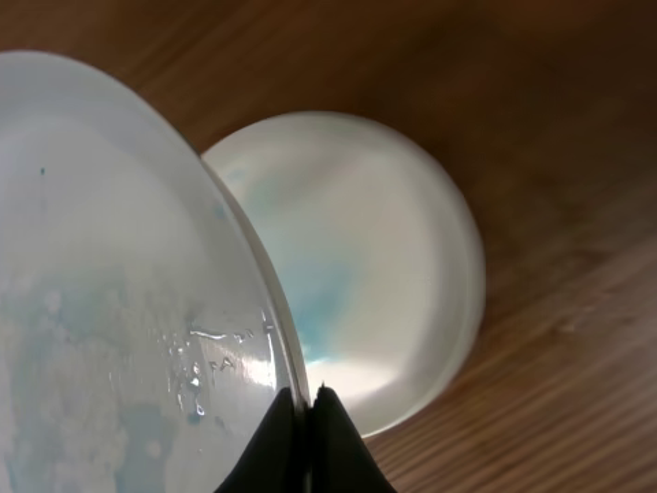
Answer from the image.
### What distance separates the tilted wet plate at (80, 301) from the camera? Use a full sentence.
Seen from the camera, the tilted wet plate at (80, 301) lies at a depth of 13.3 cm.

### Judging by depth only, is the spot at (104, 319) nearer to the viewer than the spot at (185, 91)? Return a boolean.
True

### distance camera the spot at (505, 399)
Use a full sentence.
The depth of the spot at (505, 399) is 25.5 cm.

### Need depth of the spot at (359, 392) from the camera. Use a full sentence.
The scene depth at the spot at (359, 392) is 26.2 cm.

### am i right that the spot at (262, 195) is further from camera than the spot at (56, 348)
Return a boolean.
True

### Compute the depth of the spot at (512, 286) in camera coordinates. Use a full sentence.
From the look of it, the spot at (512, 286) is 25.3 cm from the camera.

